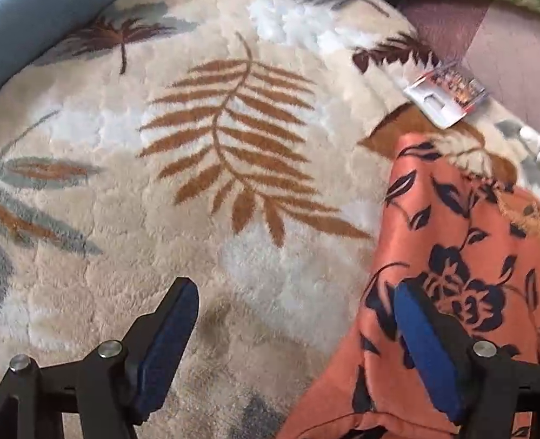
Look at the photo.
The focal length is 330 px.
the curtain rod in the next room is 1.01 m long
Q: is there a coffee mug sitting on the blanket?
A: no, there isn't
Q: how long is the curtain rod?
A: 1.01 m
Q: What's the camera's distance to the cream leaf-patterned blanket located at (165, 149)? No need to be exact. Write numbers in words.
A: nineteen centimetres
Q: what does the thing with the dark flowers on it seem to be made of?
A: smooth, satiny fabric
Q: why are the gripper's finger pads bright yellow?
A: they're blue, not yellow
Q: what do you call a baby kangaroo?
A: a joey
